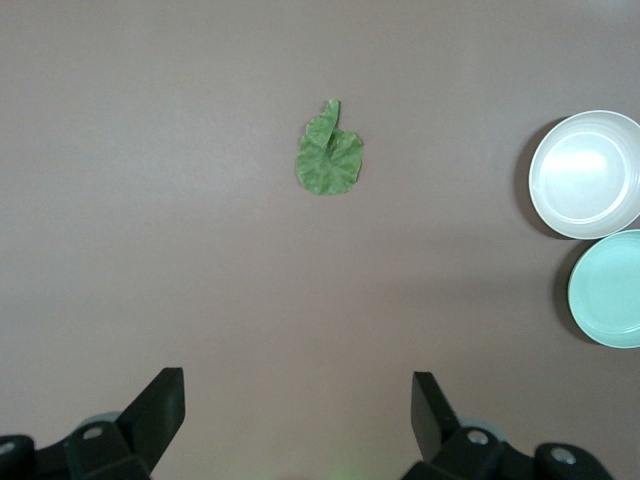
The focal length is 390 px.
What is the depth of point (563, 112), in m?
0.611
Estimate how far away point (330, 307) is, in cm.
66.0
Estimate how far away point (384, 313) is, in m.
0.660
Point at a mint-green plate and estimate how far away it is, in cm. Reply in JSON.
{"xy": [605, 277], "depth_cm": 63.4}
